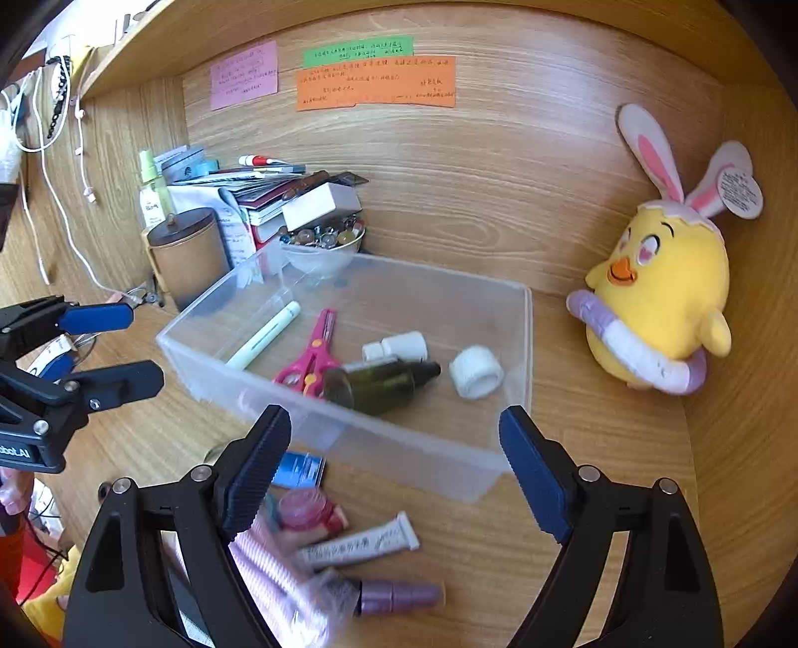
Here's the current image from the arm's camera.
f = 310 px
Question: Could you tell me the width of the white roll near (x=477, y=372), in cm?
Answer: 3.8 cm

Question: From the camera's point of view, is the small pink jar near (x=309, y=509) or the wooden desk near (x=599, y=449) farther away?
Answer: the wooden desk

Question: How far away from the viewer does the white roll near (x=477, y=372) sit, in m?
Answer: 0.218 m

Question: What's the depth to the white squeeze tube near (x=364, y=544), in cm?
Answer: 14.8 cm

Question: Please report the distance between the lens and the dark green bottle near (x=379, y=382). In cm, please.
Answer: 21.4 cm

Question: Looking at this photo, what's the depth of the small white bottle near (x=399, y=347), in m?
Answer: 0.249 m

